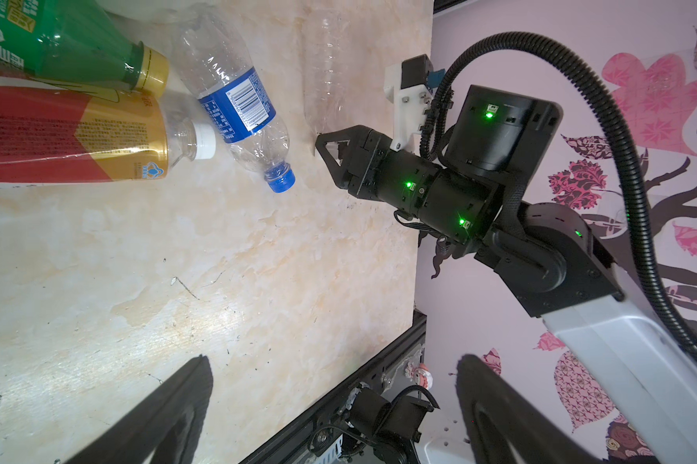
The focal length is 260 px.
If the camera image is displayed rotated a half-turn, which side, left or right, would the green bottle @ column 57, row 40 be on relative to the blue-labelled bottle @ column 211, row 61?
right
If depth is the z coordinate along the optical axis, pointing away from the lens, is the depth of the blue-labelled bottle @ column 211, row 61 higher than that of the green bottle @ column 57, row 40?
yes
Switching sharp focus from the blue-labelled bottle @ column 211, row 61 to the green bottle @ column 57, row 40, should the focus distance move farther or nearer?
nearer
